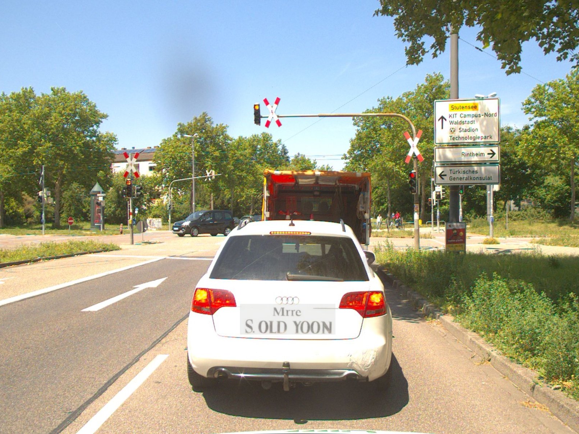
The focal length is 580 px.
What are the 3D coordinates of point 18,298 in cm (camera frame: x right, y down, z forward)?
(-482, 139, 1047)

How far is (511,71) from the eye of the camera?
36.2 feet

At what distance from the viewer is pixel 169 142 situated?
78273 millimetres

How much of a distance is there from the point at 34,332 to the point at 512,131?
66.1 m

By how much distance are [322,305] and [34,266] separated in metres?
14.6

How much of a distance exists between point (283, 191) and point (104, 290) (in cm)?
526

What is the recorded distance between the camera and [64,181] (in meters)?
75.9

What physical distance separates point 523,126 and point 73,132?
52298mm

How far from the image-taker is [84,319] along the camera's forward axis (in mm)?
8425

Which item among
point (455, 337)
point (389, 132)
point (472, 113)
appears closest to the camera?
point (455, 337)

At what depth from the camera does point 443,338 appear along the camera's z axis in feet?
23.9

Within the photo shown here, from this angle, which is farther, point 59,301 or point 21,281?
point 21,281

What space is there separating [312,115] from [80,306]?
16939 millimetres

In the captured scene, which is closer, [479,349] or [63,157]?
[479,349]

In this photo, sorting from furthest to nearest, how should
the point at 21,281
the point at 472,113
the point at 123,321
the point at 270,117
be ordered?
the point at 270,117
the point at 472,113
the point at 21,281
the point at 123,321

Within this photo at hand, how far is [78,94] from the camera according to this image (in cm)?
7020

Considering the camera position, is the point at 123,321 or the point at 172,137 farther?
the point at 172,137

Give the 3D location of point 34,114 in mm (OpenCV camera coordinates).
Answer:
(-28253, -10847, 65110)

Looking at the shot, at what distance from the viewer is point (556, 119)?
50.9 meters

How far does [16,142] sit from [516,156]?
5496 centimetres

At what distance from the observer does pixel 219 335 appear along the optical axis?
434cm

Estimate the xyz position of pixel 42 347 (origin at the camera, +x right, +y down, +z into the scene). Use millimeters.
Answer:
(-2800, 1410, 6692)

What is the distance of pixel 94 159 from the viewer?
6974cm
